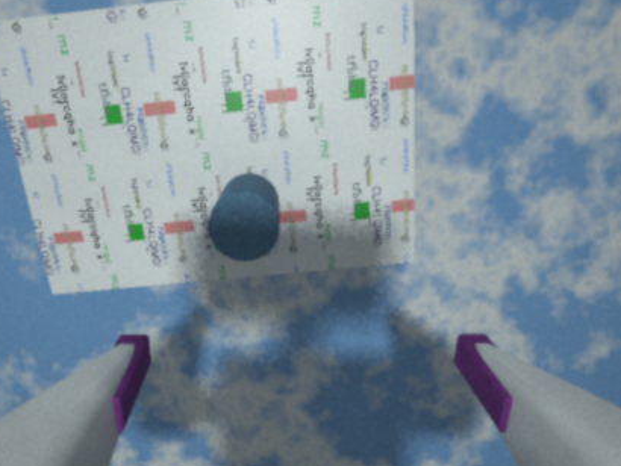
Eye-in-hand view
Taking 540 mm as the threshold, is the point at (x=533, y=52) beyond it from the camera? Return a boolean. false
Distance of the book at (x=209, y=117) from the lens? 250 mm
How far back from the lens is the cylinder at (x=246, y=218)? 210 mm
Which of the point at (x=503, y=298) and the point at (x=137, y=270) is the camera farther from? the point at (x=503, y=298)
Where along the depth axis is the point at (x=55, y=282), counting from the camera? 265 mm
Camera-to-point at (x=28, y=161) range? 249 mm
